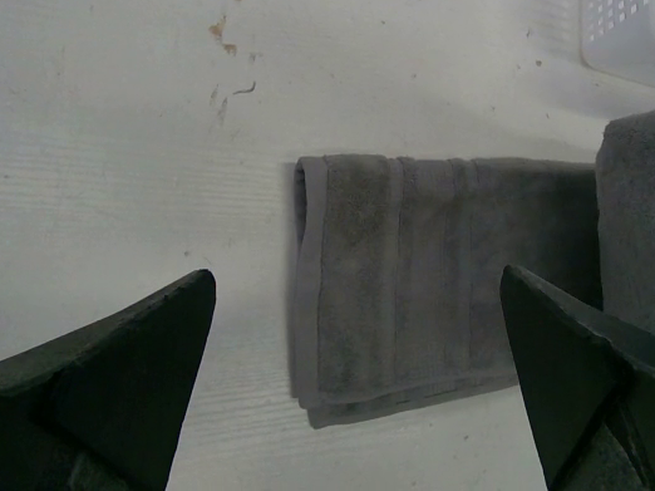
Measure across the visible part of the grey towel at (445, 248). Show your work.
Physical span ≈ 17.5 cm
Endpoints: (445, 161), (445, 398)
Apparent span = 398 − 161 = 237 px
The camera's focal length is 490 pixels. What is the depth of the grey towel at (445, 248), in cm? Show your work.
Distance = focal length × physical span / apparent span = 490 × 17.5 / 237 = 36.2 cm
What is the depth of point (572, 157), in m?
0.43
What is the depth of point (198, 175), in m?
0.30
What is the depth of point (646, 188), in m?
0.23
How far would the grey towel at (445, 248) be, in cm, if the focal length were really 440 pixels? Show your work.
Distance = focal length × physical span / apparent span = 440 × 17.5 / 237 = 32.5 cm
